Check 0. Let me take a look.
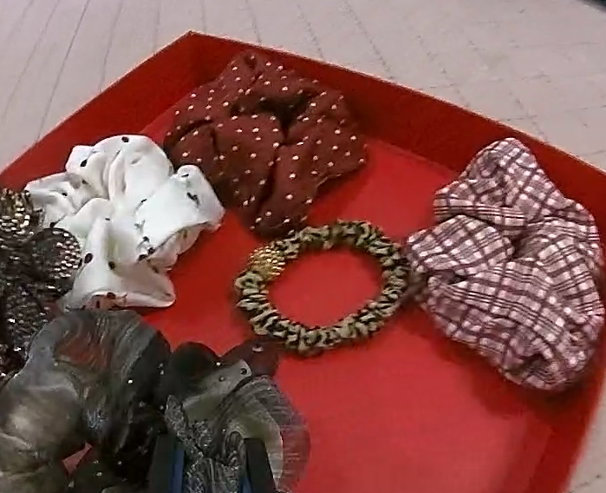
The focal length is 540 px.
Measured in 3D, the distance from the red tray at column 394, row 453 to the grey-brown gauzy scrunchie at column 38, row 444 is 0.104 m.
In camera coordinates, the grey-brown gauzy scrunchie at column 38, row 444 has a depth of 0.102 m.
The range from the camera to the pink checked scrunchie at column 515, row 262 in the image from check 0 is 0.163 m.
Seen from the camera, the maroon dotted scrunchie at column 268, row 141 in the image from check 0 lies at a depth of 0.209 m.
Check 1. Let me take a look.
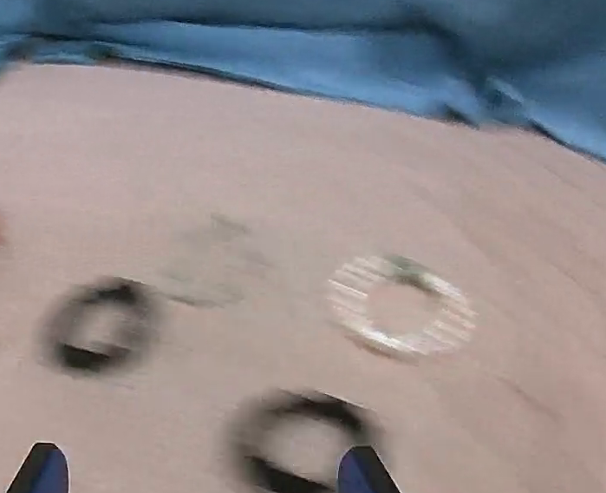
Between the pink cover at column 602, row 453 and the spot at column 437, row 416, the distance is 0.093 m.
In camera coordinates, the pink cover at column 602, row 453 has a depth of 0.223 m.
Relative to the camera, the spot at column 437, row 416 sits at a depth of 0.236 m.
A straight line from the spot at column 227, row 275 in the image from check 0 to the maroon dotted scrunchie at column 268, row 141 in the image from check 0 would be 0.056 m long.
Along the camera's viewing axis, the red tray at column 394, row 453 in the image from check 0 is 0.155 m out.
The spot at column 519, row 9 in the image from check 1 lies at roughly 0.455 m from the camera.
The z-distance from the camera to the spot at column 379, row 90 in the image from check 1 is 0.486 m.
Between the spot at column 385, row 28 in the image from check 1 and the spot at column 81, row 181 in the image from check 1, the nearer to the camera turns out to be the spot at column 81, row 181 in the image from check 1.
